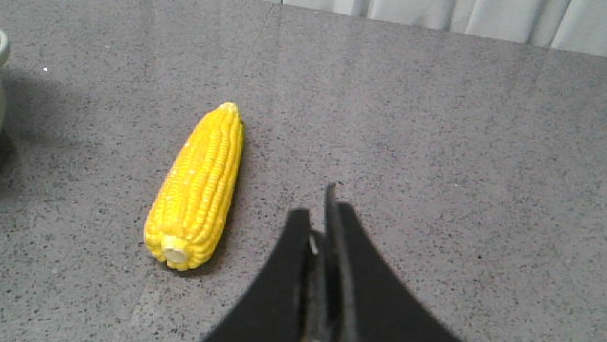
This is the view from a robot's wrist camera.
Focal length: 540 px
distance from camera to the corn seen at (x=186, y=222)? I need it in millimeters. Looking through the camera, the corn seen at (x=186, y=222) is about 357 mm away.
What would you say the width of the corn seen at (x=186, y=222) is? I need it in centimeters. The corn seen at (x=186, y=222) has a width of 4.9 cm.
